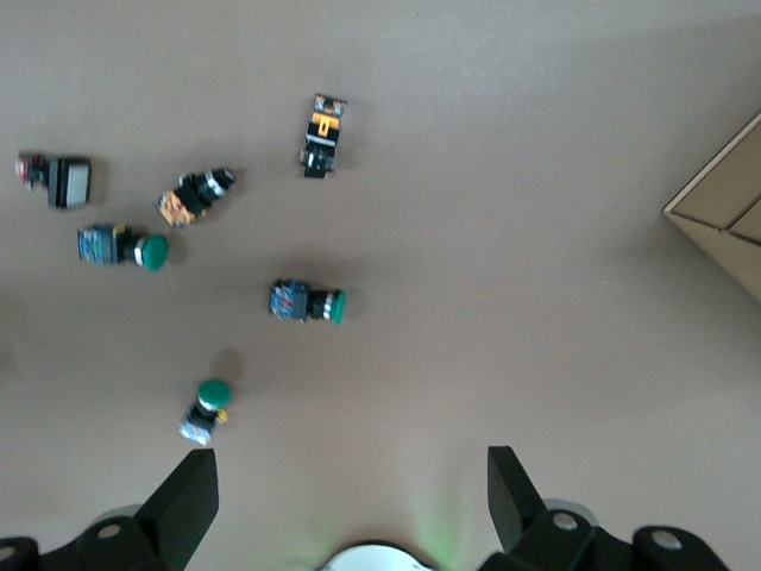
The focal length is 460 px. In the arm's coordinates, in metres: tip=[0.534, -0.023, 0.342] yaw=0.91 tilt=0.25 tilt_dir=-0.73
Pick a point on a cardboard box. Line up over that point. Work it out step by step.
Cardboard box: at (717, 208)
Spot straight below the gripper: (375, 226)
Offset right in the image ≈ 0.313 m
Offset up in the image ≈ 0.031 m
Image right, in the arm's axes = (cos(yaw), sin(yaw)) = (cos(0.91), sin(0.91)) = (0.614, 0.790)
Image up, in the arm's axes = (-sin(yaw), cos(yaw)) = (-0.790, 0.614)
Move = offset right · image right + offset up · image up = 0.313 · (0.614, 0.790) + 0.031 · (-0.790, 0.614) = (0.168, 0.266) m
Target = tip + move = (0.534, -0.023) + (0.168, 0.266) = (0.702, 0.243) m
Distance to move = √(0.168² + 0.266²) = 0.315 m
Lined up to begin with (within 0.02 m)? 0.315 ≥ 0.02, so no
